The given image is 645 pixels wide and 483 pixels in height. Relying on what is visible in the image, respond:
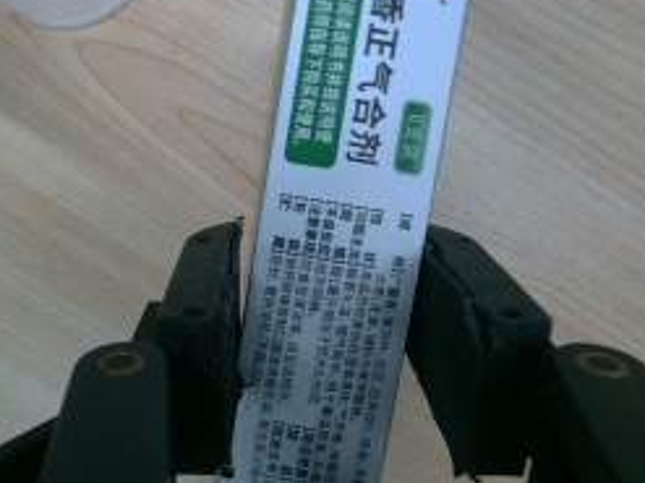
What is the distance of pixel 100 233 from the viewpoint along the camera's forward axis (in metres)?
0.18

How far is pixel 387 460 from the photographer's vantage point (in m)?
0.19

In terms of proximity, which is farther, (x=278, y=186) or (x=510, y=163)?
(x=510, y=163)

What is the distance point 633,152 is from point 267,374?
0.16 m

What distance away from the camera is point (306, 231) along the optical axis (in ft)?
0.29

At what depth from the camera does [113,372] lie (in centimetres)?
6.7

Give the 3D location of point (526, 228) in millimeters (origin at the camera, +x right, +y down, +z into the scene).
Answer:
(67, -4, 193)

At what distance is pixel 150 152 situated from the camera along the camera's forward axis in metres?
0.18

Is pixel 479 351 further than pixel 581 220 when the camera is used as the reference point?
No

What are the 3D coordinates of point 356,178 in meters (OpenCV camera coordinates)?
(0.005, -0.010, 0.094)

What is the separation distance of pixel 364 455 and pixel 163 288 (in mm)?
110

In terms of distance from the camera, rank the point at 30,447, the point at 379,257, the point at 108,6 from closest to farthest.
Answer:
the point at 30,447 → the point at 379,257 → the point at 108,6

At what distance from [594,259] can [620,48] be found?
69mm

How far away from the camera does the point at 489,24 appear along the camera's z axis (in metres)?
0.19

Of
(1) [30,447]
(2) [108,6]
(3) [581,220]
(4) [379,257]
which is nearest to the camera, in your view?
(1) [30,447]

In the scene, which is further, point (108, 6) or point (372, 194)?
point (108, 6)

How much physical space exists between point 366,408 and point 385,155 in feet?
0.13

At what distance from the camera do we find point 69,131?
176 mm

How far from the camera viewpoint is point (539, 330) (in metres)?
0.07

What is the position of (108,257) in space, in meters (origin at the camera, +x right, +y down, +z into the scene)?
(-0.070, 0.005, 0.180)

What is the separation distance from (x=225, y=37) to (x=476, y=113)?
0.09 meters

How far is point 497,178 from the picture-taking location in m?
0.19

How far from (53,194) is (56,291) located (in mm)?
32
